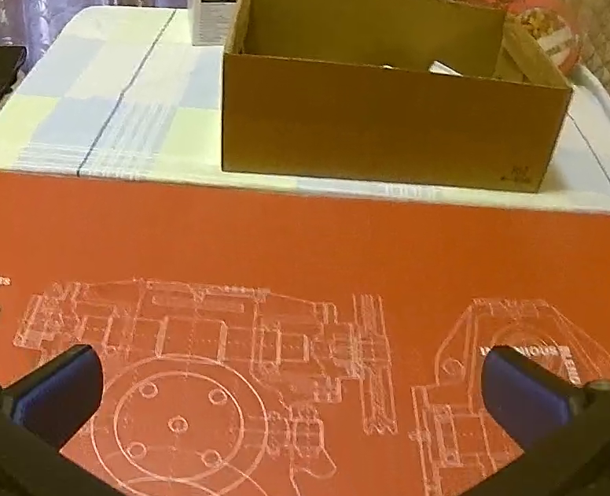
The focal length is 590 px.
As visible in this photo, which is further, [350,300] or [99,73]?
[99,73]

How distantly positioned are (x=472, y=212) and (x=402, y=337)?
0.181 m

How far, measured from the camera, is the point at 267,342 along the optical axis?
1.380 feet

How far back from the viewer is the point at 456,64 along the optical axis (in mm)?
702

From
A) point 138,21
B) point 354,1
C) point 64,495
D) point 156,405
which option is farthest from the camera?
point 138,21

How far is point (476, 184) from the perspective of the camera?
1.898ft

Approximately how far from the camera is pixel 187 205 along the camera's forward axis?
0.526 meters

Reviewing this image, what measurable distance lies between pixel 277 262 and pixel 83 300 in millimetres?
159

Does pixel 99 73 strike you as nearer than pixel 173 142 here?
No

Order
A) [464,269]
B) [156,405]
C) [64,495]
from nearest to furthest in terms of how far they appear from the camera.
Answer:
[64,495], [156,405], [464,269]

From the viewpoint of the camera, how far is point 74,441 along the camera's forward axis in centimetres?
34.1

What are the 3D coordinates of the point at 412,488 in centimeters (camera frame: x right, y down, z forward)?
(6.7, 15.1, 34.3)

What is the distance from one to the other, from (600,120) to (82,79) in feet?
2.286

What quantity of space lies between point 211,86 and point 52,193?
0.257m

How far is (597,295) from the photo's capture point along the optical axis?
48.5cm

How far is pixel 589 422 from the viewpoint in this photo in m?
0.082

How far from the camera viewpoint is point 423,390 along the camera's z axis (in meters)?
0.401

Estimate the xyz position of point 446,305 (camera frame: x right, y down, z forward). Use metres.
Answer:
(0.114, 0.047, 0.465)

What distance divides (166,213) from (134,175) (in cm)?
6.5

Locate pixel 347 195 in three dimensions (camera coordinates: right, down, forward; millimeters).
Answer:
(41, -50, 559)

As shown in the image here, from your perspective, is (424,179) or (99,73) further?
(99,73)

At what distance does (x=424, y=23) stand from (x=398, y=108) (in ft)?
0.711

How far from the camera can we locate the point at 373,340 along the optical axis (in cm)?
43.2
